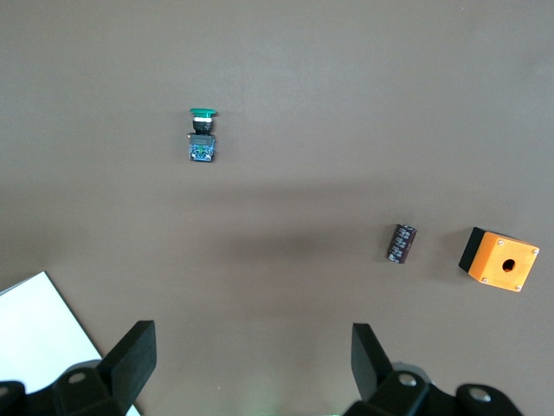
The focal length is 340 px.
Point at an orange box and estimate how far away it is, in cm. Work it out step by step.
Pixel: (499, 260)
Opposite edges: (489, 284), (506, 236)
Span in the image = sqrt((506 - 489)^2 + (284 - 236)^2) = 51 px
True span: about 8.1 cm
Depth = focal length * true span / span in the image = 340 * 8.1 / 51 = 54.0 cm
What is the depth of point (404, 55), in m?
0.506
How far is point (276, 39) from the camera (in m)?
0.499
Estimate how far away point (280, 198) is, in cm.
55.7
